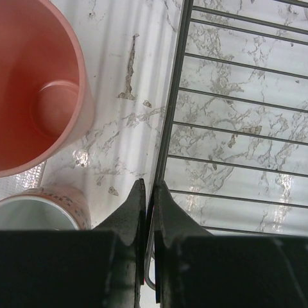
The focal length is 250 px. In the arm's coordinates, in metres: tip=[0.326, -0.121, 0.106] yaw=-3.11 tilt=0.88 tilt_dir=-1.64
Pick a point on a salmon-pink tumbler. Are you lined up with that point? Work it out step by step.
Salmon-pink tumbler: at (3, 84)
Where the gripper would land if lowered vertically: (141, 173)
Error right in the picture ≈ -0.103 m
Error up in the picture ≈ 0.070 m
Picture right, in the arm's axes = (cos(yaw), sin(yaw)) = (cos(-3.11), sin(-3.11)) = (-1.000, -0.032)
Picture up, in the arm's axes = (-sin(yaw), cos(yaw)) = (0.032, -1.000)
Move = error right × picture right + error up × picture up = -0.103 × (-1.000, -0.032) + 0.070 × (0.032, -1.000) = (0.105, -0.067) m
New position = tip + move = (0.326, -0.121) + (0.105, -0.067) = (0.431, -0.188) m
Distance to move = √(0.105² + (-0.067)²) = 0.125 m
Lined up (within 0.02 m)? 0.125 ≥ 0.02, so no
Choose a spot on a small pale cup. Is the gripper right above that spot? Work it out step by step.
Small pale cup: at (22, 215)
Where the gripper would land if lowered vertically: (141, 173)
Error right in the picture ≈ -0.097 m
Error up in the picture ≈ -0.030 m
Picture right, in the arm's axes = (cos(yaw), sin(yaw)) = (cos(-3.11), sin(-3.11)) = (-1.000, -0.032)
Picture up, in the arm's axes = (-sin(yaw), cos(yaw)) = (0.032, -1.000)
Move = error right × picture right + error up × picture up = -0.097 × (-1.000, -0.032) + (-0.030) × (0.032, -1.000) = (0.096, 0.033) m
New position = tip + move = (0.326, -0.121) + (0.096, 0.033) = (0.422, -0.088) m
Distance to move = √(0.096² + 0.033²) = 0.102 m
Lined up (within 0.02 m)? 0.102 ≥ 0.02, so no
